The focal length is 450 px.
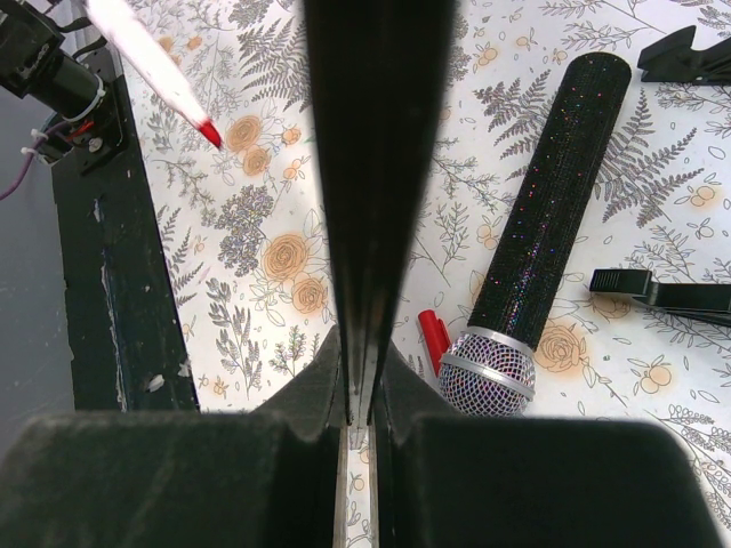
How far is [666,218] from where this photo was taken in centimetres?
25.5

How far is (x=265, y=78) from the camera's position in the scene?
435 millimetres

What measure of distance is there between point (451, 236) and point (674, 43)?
172mm

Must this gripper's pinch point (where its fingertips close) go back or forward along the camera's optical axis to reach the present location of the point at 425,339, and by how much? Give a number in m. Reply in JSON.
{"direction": "forward", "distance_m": 0.131}

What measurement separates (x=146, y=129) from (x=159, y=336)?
0.244m

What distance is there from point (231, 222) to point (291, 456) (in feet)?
1.207

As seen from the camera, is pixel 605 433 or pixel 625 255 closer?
pixel 605 433

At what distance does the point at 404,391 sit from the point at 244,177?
1.143ft

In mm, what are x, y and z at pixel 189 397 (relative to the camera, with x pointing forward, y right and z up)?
(346, -137, -92)

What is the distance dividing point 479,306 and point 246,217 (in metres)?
0.224

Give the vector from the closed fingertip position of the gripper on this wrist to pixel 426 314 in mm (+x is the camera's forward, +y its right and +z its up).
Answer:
(135, 40, -3)

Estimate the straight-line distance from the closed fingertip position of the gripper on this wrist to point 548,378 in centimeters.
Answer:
15.0

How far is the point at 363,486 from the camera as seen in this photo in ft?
0.893

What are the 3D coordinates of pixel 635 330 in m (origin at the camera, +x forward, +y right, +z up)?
(0.242, 0.147, -0.028)

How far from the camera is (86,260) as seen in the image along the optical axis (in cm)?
45.0

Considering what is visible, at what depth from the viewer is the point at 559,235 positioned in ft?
0.792

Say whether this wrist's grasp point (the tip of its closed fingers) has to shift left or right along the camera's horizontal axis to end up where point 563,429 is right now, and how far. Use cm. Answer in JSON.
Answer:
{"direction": "right", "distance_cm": 1.7}

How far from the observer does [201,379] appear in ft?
1.132

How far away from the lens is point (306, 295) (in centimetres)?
33.4

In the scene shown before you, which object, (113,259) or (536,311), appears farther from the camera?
(113,259)

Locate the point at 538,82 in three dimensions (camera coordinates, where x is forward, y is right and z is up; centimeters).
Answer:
(31.7, 12.3, 14.0)

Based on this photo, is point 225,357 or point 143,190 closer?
point 225,357

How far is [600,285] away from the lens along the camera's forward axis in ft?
0.776

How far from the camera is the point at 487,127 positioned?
1.054 ft

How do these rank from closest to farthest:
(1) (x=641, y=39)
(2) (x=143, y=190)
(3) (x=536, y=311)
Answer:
(3) (x=536, y=311) → (1) (x=641, y=39) → (2) (x=143, y=190)

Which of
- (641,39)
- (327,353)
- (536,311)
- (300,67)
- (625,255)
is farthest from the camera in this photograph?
(300,67)

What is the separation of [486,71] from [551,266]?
0.181 meters
